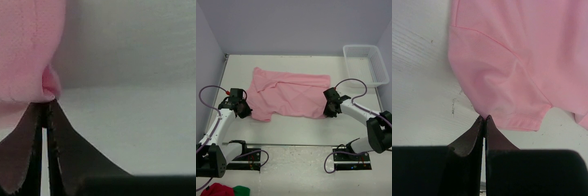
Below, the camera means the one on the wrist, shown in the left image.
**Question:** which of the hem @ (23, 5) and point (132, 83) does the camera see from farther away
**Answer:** Point (132, 83).

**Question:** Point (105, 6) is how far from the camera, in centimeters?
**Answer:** 13.4 centimeters.

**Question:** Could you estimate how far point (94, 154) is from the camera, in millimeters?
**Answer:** 96 millimeters.

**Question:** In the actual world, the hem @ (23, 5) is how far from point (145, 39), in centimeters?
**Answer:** 4.9 centimeters.

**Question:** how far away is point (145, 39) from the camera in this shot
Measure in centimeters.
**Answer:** 14.3 centimeters.

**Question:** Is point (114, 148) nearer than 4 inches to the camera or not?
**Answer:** No.

